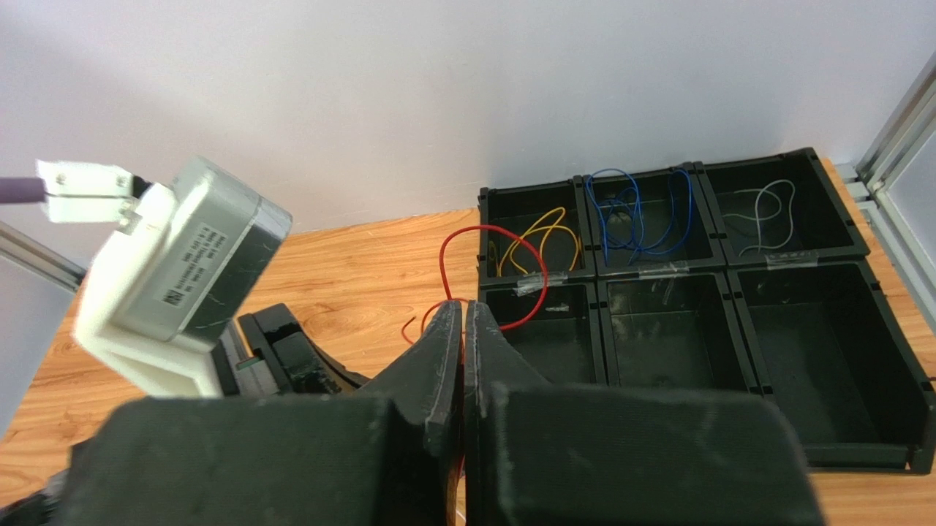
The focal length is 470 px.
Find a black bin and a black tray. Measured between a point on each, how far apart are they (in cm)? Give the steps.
Black bin: pixel (846, 384), depth ~ 44.3 cm
Black tray: pixel (827, 239), depth ~ 47.0 cm
Gap in the image plane ~ 13.9 cm
Depth gap = 47.0 - 44.3 = 2.7 cm
Straight-line distance = sqrt(gap in the image plane**2 + depth gap**2) = sqrt(13.9**2 + 2.7**2) = 14.2 cm
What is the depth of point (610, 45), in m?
0.45
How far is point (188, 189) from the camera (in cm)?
11.2
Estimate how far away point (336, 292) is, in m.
0.64
